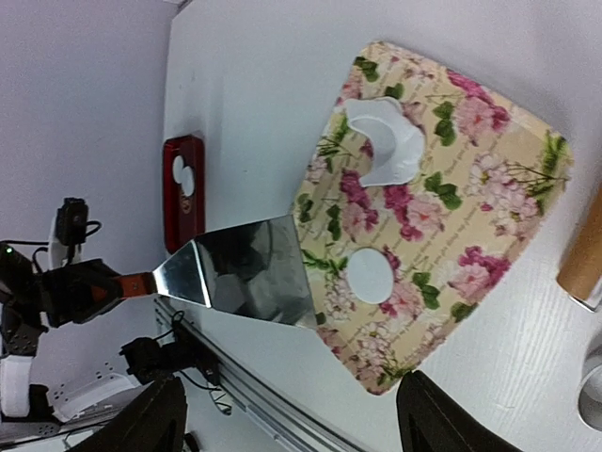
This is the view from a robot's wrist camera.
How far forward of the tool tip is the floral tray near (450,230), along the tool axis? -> Along where the gripper points, the separation between its tips and the floral tray near (450,230) is 6.1 inches.
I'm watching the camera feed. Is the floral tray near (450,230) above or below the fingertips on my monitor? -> In the frame, the floral tray near (450,230) is above the fingertips.
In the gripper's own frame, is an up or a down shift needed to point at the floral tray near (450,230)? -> For pointing at the floral tray near (450,230), the required vertical shift in the gripper's frame is down.
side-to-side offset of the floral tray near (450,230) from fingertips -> For the fingers to line up with the floral tray near (450,230), the hand should shift 4.9 inches to the right.
